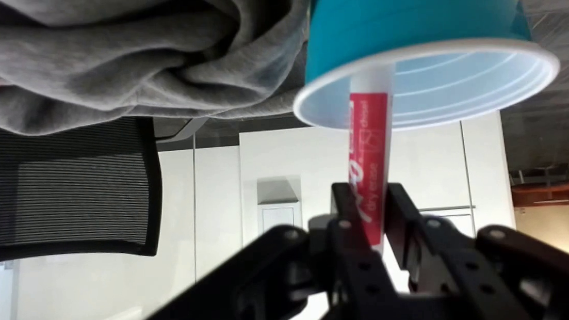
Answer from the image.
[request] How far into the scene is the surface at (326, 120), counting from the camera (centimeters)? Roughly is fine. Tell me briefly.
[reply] The surface at (326, 120) sits 19 centimeters from the camera.
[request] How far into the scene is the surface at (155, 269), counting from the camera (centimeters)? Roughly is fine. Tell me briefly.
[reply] The surface at (155, 269) sits 330 centimeters from the camera.
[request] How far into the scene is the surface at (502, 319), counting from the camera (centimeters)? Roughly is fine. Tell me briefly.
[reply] The surface at (502, 319) sits 7 centimeters from the camera.
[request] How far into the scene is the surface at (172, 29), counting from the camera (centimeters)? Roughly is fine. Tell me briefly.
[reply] The surface at (172, 29) sits 16 centimeters from the camera.
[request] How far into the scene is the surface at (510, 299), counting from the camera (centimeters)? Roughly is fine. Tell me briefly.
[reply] The surface at (510, 299) sits 8 centimeters from the camera.
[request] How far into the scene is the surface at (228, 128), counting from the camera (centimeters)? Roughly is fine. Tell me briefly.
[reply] The surface at (228, 128) sits 319 centimeters from the camera.
